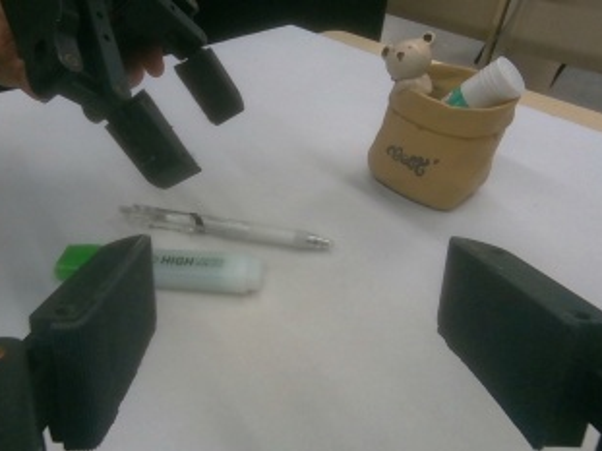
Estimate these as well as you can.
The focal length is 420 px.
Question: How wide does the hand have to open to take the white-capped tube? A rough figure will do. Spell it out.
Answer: Twenty-one millimetres.

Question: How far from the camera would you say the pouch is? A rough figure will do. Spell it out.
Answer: Two hundred sixty-six millimetres.

